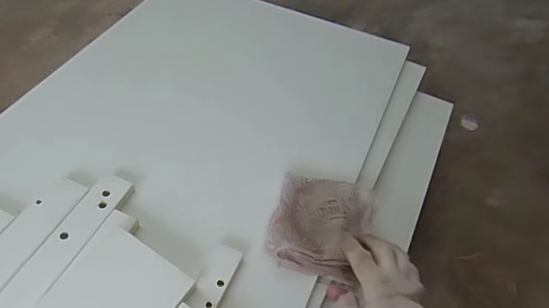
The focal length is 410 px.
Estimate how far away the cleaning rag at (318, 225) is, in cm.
60.1
